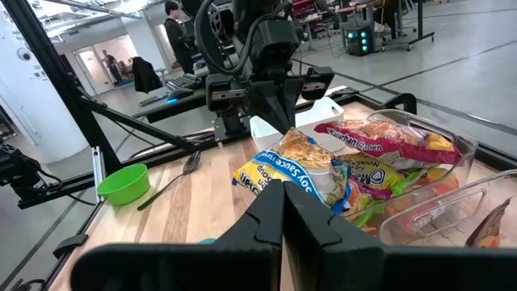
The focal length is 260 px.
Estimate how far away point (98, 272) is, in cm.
3.4
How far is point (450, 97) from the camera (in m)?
2.529
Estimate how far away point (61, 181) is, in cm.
80.2
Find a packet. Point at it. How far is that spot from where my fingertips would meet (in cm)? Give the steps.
Where the fingertips would meet: pixel (284, 192), depth: about 10.9 cm
Packet: pixel (406, 146), depth: about 28.1 cm
Forward = object depth - fingertip depth = 28.1 - 10.9 = 17.2 cm
Right of the fingertips: about 14.9 cm
Down from the fingertips: about -1.9 cm
Straight-line distance = sqrt(forward^2 + right^2 + down^2) = sqrt(17.2^2 + 14.9^2 + (-1.9)^2) = 22.8 cm
